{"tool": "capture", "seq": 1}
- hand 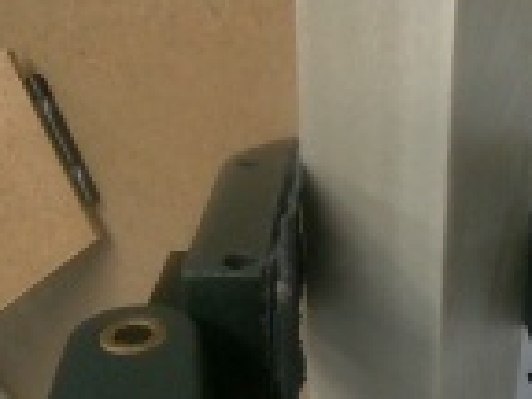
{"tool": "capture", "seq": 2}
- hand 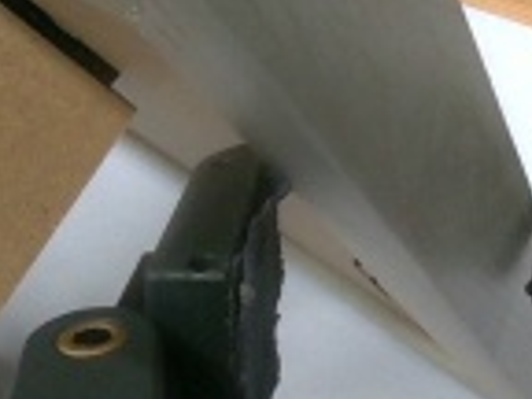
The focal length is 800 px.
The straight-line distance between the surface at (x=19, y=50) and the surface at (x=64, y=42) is 0.9 centimeters.
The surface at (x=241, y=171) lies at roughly 9.5 centimeters from the camera.
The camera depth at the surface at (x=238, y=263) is 7.6 centimeters.
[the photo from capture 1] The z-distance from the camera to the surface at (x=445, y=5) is 7.3 centimeters.
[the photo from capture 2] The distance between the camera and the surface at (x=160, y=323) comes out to 7.4 centimeters.
